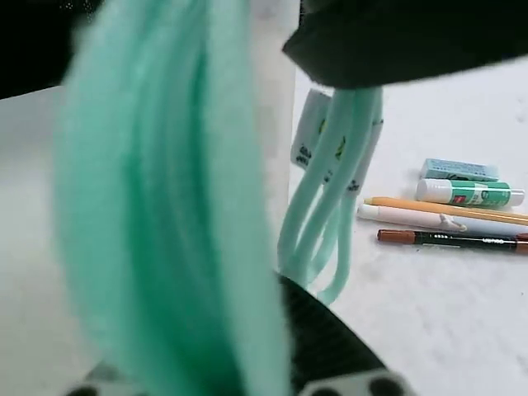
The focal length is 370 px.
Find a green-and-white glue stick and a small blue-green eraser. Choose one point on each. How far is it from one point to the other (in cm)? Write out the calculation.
Green-and-white glue stick: pixel (467, 193), depth ≈ 29.7 cm
Small blue-green eraser: pixel (458, 170), depth ≈ 31.7 cm
Offset in the image plane ≈ 2.0 cm
Depth offset = 31.7 - 29.7 = 2.0 cm
Straight-line distance = √(offset in the image plane² + depth offset²) = √(2.0² + 2.0²) = 2.8 cm
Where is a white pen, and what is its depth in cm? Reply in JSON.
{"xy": [399, 216], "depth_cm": 28.9}
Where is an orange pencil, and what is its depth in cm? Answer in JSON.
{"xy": [471, 213], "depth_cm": 28.8}
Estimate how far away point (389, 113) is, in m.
0.398
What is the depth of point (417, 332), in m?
0.235
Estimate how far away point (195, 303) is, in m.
0.114
